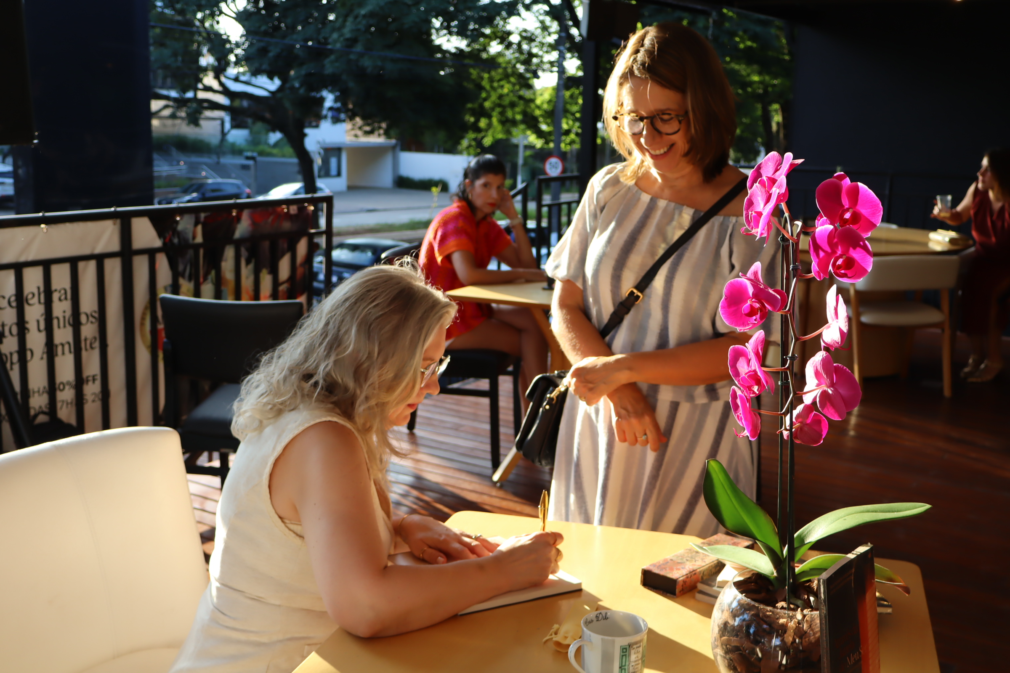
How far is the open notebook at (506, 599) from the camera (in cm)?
127.1
